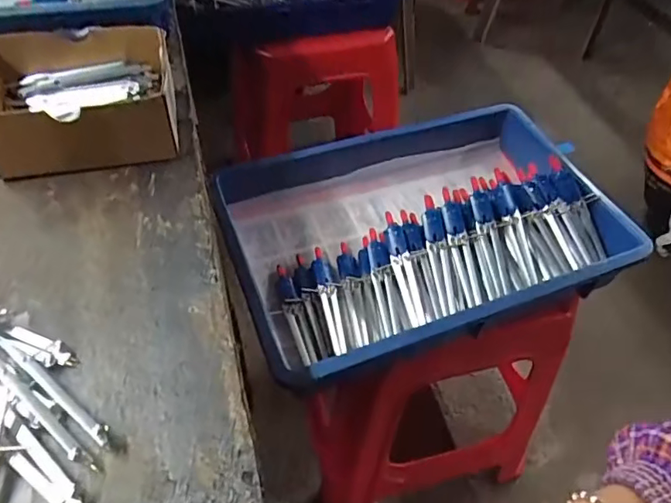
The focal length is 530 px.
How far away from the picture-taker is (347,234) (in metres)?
0.656

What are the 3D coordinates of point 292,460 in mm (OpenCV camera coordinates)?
(-69, 343, 878)

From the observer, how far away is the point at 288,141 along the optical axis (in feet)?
4.467

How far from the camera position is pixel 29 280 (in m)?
0.416

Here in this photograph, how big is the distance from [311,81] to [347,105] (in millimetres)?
157

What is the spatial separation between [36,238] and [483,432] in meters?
0.853

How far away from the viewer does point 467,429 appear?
1014 mm

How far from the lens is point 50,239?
0.445 metres

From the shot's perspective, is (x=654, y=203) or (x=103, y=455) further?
(x=654, y=203)

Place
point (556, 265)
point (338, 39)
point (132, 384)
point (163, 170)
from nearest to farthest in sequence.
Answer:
point (132, 384) → point (163, 170) → point (556, 265) → point (338, 39)

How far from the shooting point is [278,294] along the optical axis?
0.586 meters

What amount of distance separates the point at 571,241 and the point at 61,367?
0.518 meters

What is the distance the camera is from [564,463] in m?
0.932

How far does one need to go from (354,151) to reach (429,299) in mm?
211

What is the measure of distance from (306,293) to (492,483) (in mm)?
574

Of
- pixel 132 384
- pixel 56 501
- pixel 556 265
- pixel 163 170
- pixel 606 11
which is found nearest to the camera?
pixel 56 501

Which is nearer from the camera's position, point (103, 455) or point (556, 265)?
point (103, 455)

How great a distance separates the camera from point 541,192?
618 millimetres

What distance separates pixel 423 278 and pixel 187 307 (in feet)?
0.890

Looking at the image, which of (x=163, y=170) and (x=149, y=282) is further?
(x=163, y=170)

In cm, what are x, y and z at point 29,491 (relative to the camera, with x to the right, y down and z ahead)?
(-17.9, 14.1, 32.2)

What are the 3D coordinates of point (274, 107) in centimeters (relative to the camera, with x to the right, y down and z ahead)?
(-13.4, -31.8, 118.3)

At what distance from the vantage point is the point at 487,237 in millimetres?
590
